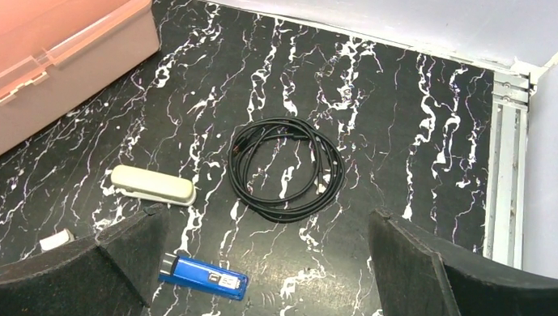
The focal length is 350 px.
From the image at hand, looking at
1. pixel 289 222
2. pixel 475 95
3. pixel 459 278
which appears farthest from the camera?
pixel 475 95

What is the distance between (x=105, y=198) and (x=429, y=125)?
497mm

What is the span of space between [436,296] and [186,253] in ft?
1.398

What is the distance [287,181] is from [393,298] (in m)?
0.397

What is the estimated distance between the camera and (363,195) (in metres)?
0.502

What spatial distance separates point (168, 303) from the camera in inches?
17.23

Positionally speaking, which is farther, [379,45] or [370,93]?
[379,45]

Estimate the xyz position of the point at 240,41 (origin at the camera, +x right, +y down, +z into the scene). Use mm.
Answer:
(-66, -201, 618)

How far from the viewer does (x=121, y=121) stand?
0.547 metres

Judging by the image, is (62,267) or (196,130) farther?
(196,130)

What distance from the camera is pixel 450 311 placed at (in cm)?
7.5

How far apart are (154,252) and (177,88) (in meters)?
0.480

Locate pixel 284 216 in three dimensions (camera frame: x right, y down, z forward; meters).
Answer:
(0.008, 0.081, 0.482)

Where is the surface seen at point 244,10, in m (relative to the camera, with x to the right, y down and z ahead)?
(-0.063, -0.269, 0.651)

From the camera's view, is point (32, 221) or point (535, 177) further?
point (535, 177)

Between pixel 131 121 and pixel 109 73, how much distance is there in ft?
0.267

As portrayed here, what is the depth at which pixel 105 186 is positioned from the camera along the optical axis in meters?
0.502

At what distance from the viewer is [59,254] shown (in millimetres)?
91

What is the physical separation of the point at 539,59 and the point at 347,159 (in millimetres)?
390

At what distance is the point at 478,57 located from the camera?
2.010 feet

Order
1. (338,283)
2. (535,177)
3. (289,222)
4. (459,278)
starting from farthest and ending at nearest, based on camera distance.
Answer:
1. (535,177)
2. (289,222)
3. (338,283)
4. (459,278)

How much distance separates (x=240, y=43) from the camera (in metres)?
0.617

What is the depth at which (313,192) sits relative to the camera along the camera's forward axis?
503mm
